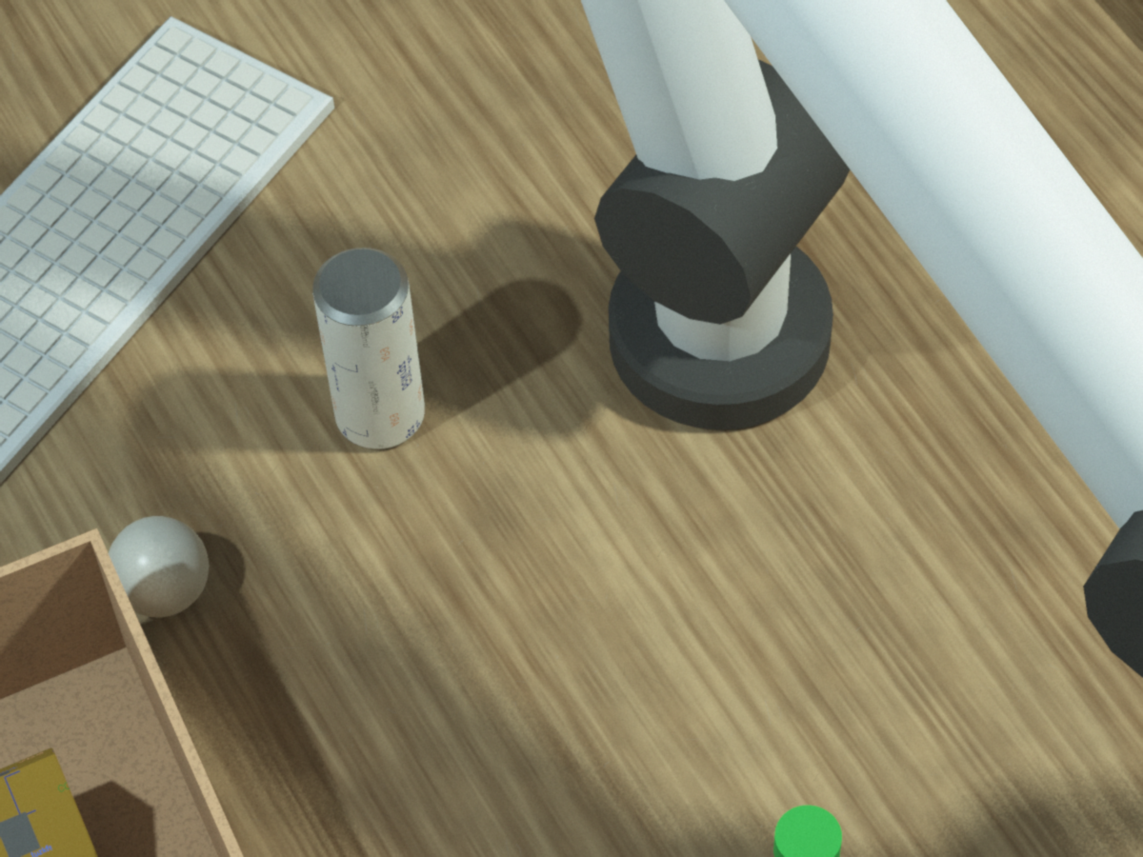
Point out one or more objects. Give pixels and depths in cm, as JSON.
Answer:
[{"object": "keyboard", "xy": [130, 211], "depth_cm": 171.2}, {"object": "can", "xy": [370, 347], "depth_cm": 154.1}]

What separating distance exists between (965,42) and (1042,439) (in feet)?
1.509

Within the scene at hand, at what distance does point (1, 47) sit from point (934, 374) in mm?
645

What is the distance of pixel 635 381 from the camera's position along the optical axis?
5.344 ft

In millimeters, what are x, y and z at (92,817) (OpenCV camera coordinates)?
(-259, 210, 1504)

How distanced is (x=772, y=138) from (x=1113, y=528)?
307 mm

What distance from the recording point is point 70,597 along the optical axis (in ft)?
4.910

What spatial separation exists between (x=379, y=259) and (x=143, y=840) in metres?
0.342

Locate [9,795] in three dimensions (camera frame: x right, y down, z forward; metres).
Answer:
(-0.288, 0.188, 1.423)

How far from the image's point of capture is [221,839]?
138.2cm

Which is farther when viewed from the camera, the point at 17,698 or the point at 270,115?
the point at 270,115

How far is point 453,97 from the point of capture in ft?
5.831

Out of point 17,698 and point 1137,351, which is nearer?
point 1137,351

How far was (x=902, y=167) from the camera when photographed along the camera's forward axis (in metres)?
1.202

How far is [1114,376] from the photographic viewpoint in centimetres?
117.6

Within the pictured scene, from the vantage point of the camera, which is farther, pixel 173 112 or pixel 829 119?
pixel 173 112

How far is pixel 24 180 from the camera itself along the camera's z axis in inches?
68.19

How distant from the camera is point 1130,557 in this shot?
3.801ft
